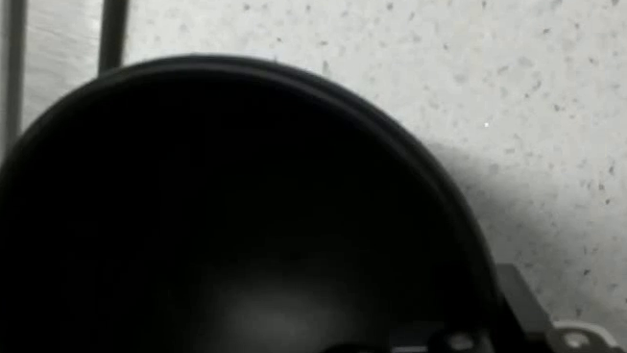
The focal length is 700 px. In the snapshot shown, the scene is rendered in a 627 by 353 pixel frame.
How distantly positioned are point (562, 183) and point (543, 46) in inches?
1.56

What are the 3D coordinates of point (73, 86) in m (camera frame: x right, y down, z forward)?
(-0.068, -0.025, 0.208)

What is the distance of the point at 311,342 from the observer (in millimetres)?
194

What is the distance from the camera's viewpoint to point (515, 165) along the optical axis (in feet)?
0.672

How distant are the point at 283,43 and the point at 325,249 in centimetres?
6.3

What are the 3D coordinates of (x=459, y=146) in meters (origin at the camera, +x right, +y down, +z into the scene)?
(0.043, -0.009, 0.207)

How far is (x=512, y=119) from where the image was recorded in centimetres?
20.2

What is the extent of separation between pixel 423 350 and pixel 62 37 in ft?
0.457

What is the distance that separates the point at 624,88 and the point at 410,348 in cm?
11.1

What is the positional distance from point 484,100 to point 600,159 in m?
0.037

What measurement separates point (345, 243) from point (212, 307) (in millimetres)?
42

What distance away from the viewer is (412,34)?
7.93 inches

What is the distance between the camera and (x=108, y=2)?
0.201 meters

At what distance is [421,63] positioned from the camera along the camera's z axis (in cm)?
20.3

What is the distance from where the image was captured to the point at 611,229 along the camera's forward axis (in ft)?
0.670

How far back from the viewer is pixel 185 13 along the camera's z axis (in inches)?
8.25

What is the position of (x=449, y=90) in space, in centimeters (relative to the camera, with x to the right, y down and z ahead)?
(3.9, -2.4, 20.3)

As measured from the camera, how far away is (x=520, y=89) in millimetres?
200
